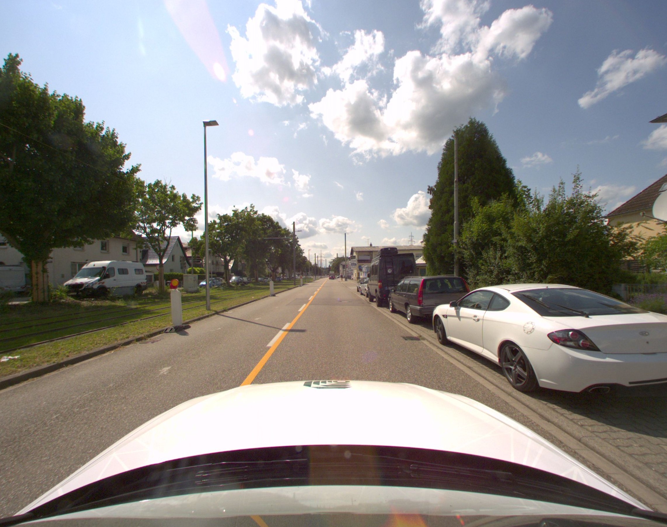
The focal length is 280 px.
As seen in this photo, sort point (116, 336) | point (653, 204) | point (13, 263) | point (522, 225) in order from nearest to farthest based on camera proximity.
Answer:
point (116, 336) → point (653, 204) → point (522, 225) → point (13, 263)

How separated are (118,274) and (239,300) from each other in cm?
934

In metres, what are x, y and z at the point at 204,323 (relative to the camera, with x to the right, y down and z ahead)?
(-4.22, 1.94, 8.98)

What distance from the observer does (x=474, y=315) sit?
4.70 meters

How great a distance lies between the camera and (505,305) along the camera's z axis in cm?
412

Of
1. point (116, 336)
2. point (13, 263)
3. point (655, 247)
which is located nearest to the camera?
point (116, 336)

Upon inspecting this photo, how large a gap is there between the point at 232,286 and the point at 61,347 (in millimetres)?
35365

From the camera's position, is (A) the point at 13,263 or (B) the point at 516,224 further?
(A) the point at 13,263

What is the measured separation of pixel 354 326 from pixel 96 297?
56.6 feet

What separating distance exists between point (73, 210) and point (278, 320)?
12.8 m

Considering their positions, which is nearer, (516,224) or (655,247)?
(516,224)

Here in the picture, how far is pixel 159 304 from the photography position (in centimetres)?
1544

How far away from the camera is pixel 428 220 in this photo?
24.1 metres

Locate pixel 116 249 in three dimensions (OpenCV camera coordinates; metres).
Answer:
(-26.54, -1.62, 33.61)

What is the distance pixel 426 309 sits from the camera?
8029mm

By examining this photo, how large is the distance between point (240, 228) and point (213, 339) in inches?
1345

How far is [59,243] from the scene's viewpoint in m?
14.5

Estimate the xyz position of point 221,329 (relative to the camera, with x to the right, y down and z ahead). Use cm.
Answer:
(-310, 182, 765)

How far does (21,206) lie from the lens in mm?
12867

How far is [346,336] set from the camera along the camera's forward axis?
22.4 ft

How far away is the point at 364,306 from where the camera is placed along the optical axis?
1374 centimetres

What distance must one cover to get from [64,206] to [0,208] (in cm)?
211

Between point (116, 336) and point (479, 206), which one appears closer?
point (116, 336)
